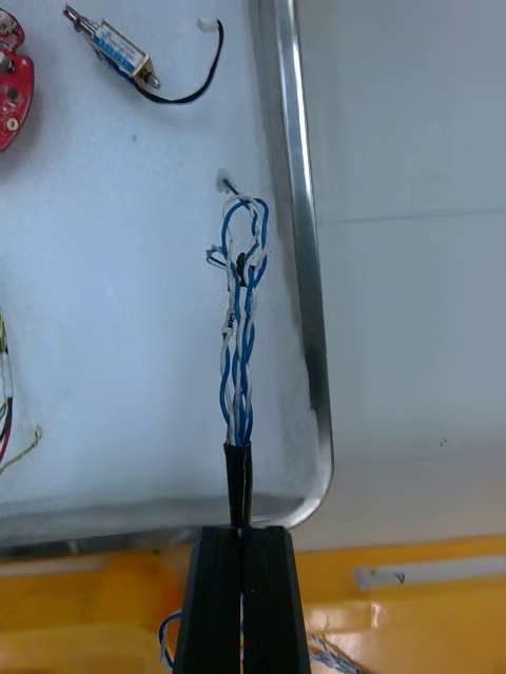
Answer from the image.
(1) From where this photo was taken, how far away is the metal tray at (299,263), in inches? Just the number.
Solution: 8.4
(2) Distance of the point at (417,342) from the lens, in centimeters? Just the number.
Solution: 25.1
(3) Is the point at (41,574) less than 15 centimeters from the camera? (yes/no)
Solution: No.
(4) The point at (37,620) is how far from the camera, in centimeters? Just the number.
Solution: 19.6
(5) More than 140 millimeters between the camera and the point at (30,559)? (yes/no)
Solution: Yes.
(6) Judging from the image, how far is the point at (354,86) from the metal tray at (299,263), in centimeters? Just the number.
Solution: 11.2
